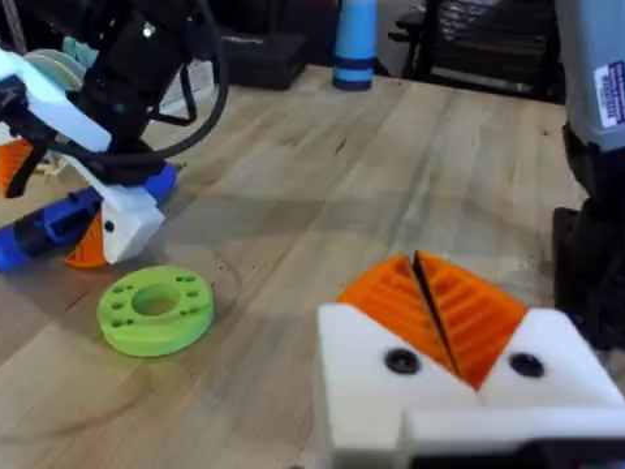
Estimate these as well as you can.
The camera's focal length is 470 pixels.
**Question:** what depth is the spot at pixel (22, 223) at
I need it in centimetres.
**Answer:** About 43 cm

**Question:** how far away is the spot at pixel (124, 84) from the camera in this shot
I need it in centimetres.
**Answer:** About 36 cm

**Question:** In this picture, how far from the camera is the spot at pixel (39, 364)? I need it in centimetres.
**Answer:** About 35 cm

